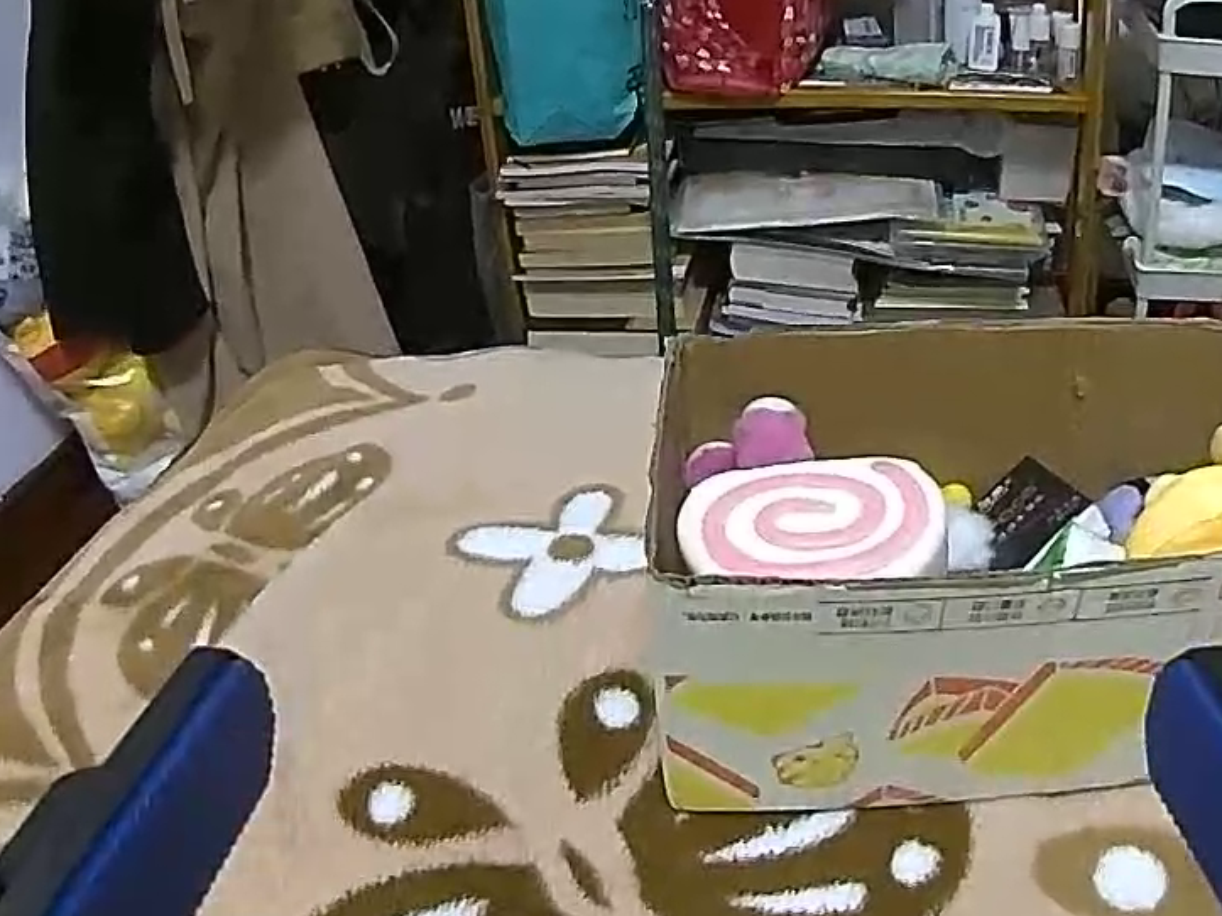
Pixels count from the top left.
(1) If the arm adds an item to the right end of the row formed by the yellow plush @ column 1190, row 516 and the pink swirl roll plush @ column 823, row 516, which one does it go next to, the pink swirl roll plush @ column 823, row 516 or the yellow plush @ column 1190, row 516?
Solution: the yellow plush
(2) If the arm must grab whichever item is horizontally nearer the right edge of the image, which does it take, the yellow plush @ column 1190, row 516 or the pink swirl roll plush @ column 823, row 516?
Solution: the yellow plush
